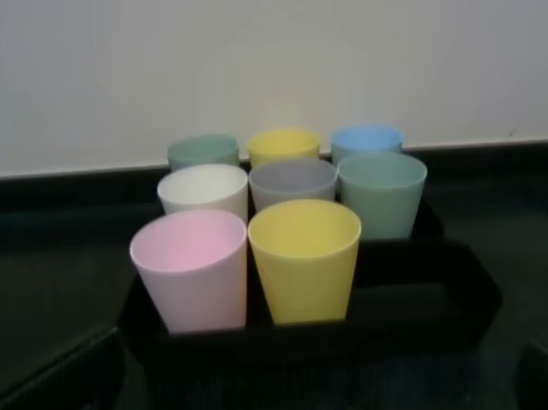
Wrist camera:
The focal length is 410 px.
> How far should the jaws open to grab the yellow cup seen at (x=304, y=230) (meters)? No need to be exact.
about 0.07 m
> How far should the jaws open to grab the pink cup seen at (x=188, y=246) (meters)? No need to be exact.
about 0.07 m
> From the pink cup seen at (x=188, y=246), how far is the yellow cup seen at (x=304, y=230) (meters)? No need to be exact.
about 0.09 m
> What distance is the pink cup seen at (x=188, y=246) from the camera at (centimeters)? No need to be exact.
about 31 cm
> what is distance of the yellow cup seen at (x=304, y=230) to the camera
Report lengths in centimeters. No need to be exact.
about 32 cm
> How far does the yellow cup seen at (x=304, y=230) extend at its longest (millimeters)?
about 93 mm
